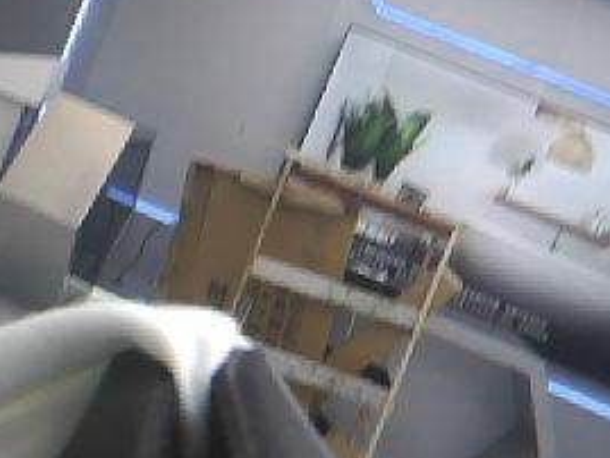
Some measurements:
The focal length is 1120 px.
Depth-wise, the surface at (80, 191) or the surface at (583, 402): which comes first? Use a full sentence.
Answer: Comparing how far the surface at (80, 191) and the surface at (583, 402) are from the camera, the nearer is the surface at (80, 191).
What's the distance from my viewpoint to the surface at (273, 300)? (Unit: m) Use a full sentence.
Answer: The picture puts the surface at (273, 300) at a depth of 5.12m.
Distance to the surface at (336, 103) exceeds distance to the surface at (75, 139) by how much? (Unit: m) Use a full sentence.
Answer: With the surface at (75, 139) set to zero depth, the surface at (336, 103) sits at 0.90m.
Quick one: the surface at (513, 291) or the surface at (23, 255), which is farther out from the camera? Use a full sentence.
Answer: Of the surface at (23, 255) and the surface at (513, 291), the one farther from the camera is the surface at (513, 291).
Between the surface at (513, 291) and the surface at (75, 139), how far is it? (Unit: m) Use a full sentence.
Answer: The surface at (513, 291) lies at a distance from the surface at (75, 139) of about 2.55m.
